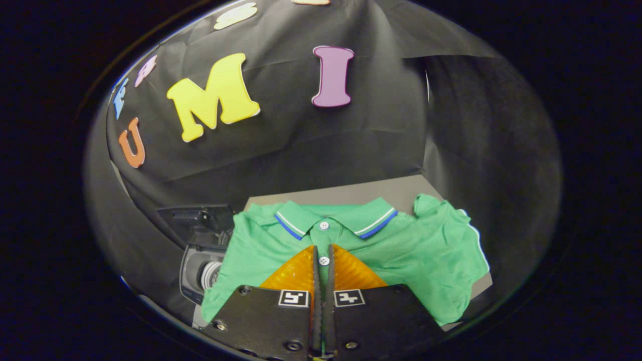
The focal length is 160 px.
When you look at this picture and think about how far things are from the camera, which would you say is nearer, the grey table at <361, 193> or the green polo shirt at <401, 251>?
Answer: The green polo shirt
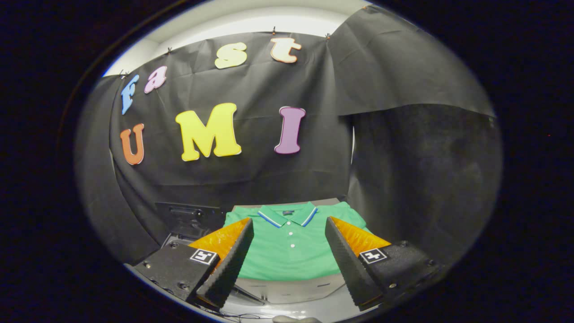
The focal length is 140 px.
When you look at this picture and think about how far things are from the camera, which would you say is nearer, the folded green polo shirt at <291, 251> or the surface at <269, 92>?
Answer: The folded green polo shirt at <291, 251>
